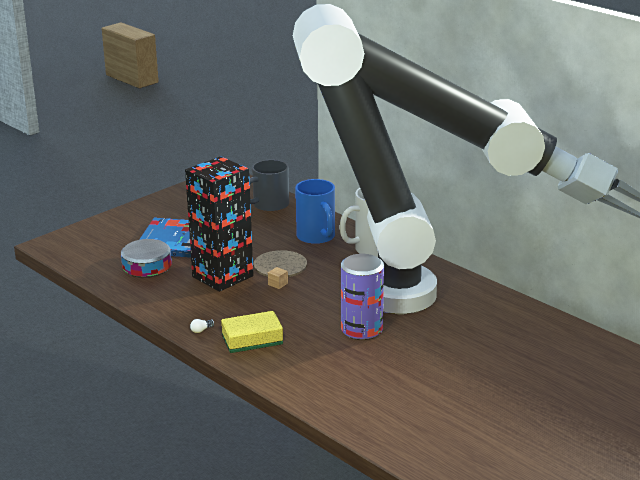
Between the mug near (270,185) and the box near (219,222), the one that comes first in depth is the box.
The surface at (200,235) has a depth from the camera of 2.03 meters.
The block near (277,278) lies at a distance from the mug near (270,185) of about 0.30 meters.
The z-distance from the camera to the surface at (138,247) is 2.12 meters.
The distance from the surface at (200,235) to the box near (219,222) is 0.06 meters.
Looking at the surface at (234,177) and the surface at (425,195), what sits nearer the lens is the surface at (234,177).
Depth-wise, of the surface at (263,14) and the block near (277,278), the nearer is the block near (277,278).
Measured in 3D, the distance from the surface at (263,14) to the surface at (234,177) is 4.30 meters.
